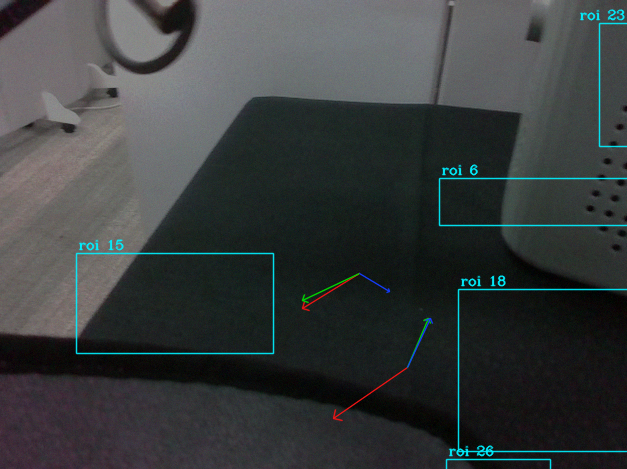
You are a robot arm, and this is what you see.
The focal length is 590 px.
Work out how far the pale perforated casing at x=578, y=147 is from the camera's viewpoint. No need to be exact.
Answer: 0.33 m
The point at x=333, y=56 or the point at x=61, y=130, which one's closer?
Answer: the point at x=333, y=56
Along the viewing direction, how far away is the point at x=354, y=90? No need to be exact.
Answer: 0.63 m
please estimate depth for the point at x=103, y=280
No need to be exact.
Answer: 1.50 m
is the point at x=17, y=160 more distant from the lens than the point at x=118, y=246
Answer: yes
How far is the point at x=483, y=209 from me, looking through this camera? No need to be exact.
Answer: 0.45 m
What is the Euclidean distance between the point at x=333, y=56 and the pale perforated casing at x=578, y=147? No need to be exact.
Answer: 0.35 m
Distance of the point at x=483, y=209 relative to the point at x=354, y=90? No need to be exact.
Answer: 0.24 m
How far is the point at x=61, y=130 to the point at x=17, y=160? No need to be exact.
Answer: 0.25 m
